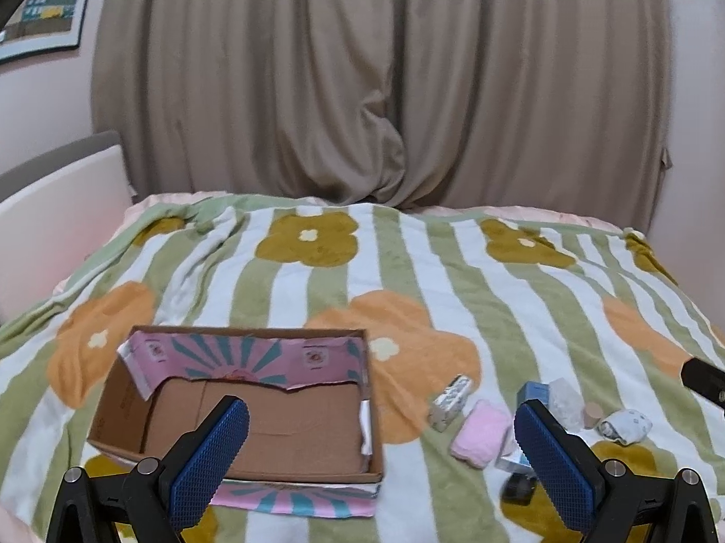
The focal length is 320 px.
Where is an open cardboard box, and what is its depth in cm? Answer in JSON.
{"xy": [259, 438], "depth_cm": 33.9}
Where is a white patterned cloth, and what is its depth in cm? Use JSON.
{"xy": [626, 426], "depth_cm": 31.9}
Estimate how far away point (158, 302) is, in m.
0.496
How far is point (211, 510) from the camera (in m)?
0.259
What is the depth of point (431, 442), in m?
0.350
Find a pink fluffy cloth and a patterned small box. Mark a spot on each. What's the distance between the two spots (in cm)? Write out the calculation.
Pink fluffy cloth: pixel (480, 438), depth: about 32.4 cm
Patterned small box: pixel (450, 402), depth: about 35.1 cm
Offset in the image plane: about 4.9 cm
Depth offset = 35.1 - 32.4 = 2.7 cm
Total distance = sqrt(offset in the image plane^2 + depth offset^2) = sqrt(4.9^2 + 2.7^2) = 5.6 cm
